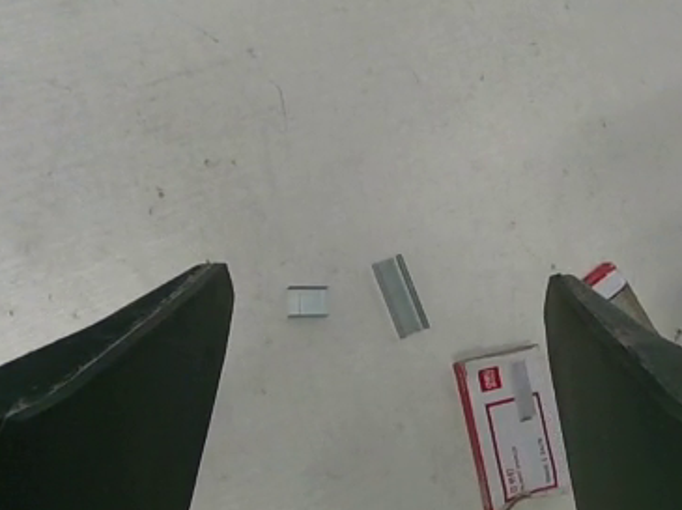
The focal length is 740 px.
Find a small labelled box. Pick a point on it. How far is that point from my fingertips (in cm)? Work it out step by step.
Where the fingertips would meet: pixel (384, 287), depth: about 14.9 cm
Small labelled box: pixel (507, 391), depth: about 32.4 cm
Forward = object depth - fingertip depth = 32.4 - 14.9 = 17.5 cm
Right of the fingertips: about 4.8 cm
Down from the fingertips: about 6.6 cm
Straight-line distance = sqrt(forward^2 + right^2 + down^2) = sqrt(17.5^2 + 4.8^2 + 6.6^2) = 19.3 cm
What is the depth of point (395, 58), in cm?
36.0
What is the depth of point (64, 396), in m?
0.082
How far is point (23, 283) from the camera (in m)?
0.285
